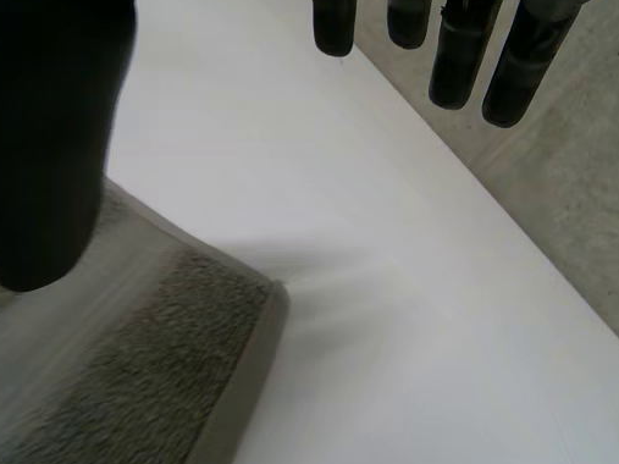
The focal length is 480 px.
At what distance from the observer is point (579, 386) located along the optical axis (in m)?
0.393

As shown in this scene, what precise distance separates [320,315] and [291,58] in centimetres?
36.0

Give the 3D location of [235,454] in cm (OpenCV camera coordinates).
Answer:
(-2.9, 8.8, 19.0)

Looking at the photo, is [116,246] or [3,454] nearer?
[3,454]

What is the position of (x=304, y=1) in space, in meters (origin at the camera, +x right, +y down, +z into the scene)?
(-0.008, -0.364, 0.751)

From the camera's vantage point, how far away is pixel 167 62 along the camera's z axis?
37.2cm

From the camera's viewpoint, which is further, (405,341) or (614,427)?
(614,427)

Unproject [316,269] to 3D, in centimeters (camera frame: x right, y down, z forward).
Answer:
(0.5, 2.3, 30.0)

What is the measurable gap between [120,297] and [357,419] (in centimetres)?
12.7

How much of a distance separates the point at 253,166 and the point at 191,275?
0.121 metres

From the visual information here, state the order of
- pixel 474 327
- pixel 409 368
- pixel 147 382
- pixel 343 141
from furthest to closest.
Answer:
1. pixel 343 141
2. pixel 474 327
3. pixel 409 368
4. pixel 147 382

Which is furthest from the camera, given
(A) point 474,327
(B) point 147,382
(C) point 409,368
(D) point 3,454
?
(A) point 474,327

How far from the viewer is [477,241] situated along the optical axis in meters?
0.480

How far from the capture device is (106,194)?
9.51 inches

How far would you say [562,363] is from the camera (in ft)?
1.325

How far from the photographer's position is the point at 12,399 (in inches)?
6.28

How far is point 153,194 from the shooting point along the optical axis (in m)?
0.262

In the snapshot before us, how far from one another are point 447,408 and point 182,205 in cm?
19.2

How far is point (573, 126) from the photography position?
54.0cm

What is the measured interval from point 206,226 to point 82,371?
110mm

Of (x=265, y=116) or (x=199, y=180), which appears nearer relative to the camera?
(x=199, y=180)

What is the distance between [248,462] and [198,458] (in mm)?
22

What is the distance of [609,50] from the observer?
0.509 metres
